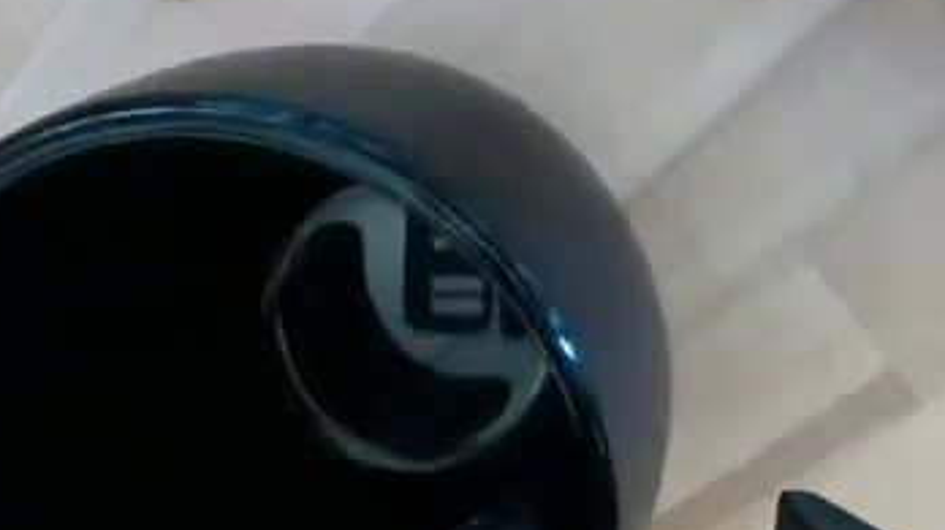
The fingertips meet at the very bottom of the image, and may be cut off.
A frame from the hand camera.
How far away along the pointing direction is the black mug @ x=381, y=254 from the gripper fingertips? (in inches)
roughly 3.2 inches

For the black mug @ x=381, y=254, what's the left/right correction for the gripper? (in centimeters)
left: 5.0 centimeters

